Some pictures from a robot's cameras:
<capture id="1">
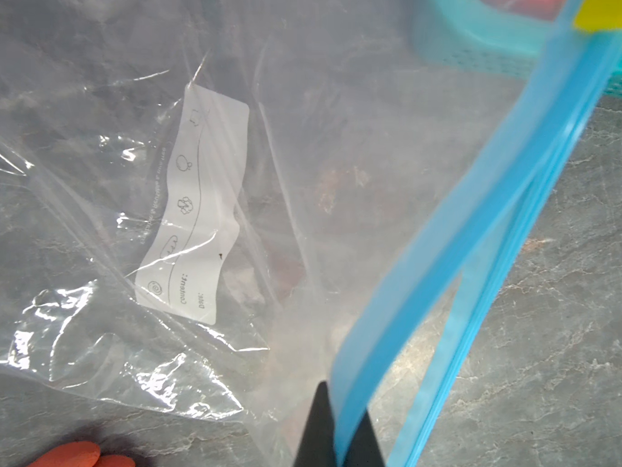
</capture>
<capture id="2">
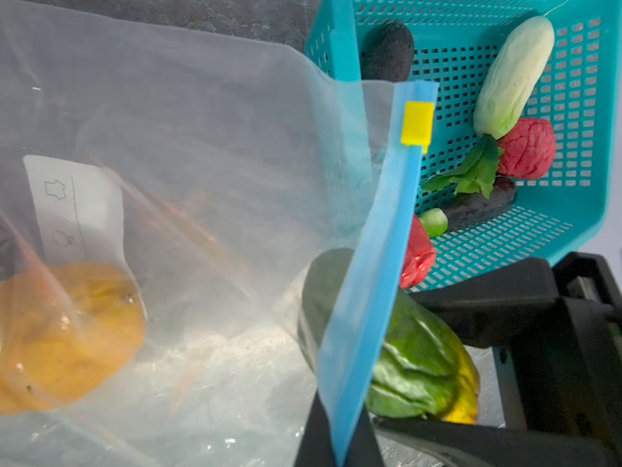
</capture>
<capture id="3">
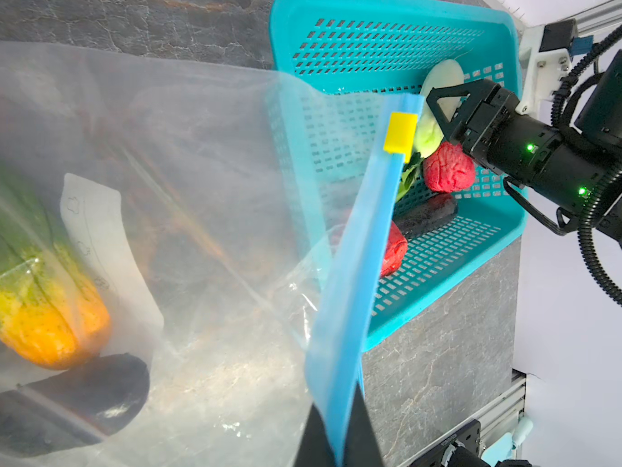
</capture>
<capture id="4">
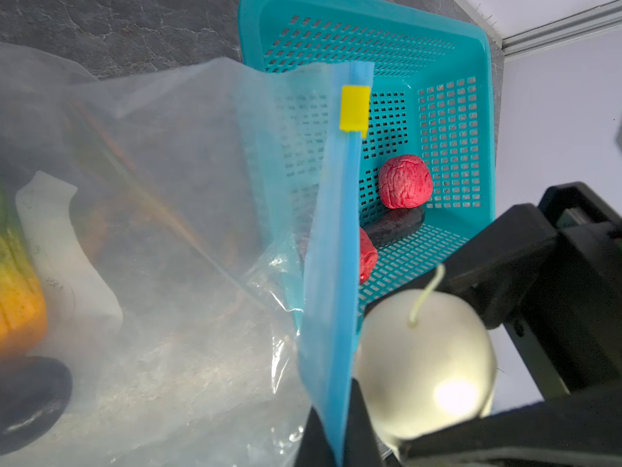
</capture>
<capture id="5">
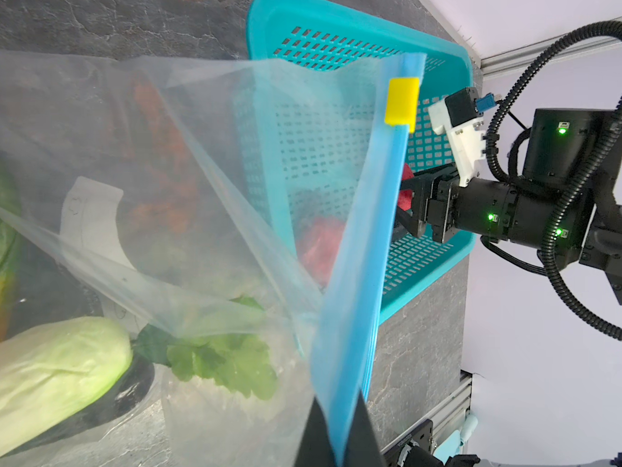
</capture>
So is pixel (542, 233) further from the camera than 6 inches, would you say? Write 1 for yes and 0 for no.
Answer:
1
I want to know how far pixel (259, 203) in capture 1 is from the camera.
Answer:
roughly 8.5 inches
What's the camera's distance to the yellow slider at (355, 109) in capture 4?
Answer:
roughly 3.8 inches
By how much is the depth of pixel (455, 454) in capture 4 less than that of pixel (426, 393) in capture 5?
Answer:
20.3 inches
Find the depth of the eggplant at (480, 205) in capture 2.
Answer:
roughly 12.9 inches
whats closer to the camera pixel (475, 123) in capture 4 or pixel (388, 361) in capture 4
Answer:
pixel (388, 361) in capture 4
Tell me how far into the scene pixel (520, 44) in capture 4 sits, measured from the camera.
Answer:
roughly 25.4 inches
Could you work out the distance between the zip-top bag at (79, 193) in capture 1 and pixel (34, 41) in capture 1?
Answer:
roughly 3.5 inches
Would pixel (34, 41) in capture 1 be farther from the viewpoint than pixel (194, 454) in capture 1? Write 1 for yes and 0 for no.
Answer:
0
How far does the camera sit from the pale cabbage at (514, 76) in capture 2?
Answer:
roughly 12.0 inches
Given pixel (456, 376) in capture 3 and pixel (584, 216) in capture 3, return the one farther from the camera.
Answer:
pixel (456, 376) in capture 3
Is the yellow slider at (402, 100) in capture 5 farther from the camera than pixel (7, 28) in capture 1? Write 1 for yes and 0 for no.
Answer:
0
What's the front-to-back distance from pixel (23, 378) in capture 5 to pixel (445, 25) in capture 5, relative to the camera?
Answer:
roughly 15.9 inches
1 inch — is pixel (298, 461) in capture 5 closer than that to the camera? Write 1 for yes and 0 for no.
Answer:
0
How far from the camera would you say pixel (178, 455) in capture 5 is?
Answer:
roughly 11.3 inches
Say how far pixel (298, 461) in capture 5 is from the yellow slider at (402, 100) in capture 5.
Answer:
roughly 3.7 inches
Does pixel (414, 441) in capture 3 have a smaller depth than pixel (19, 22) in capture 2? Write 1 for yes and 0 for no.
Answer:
0
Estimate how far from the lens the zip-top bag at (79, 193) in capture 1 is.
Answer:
roughly 8.2 inches
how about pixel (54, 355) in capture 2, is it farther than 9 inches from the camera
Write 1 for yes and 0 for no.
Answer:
0
